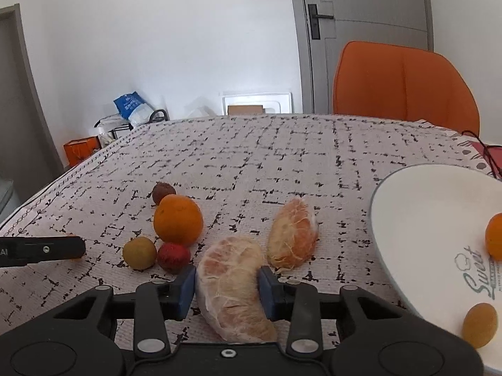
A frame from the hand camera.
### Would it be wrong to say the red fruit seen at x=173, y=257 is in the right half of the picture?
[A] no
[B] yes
[B]

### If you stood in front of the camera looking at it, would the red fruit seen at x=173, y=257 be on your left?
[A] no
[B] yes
[A]

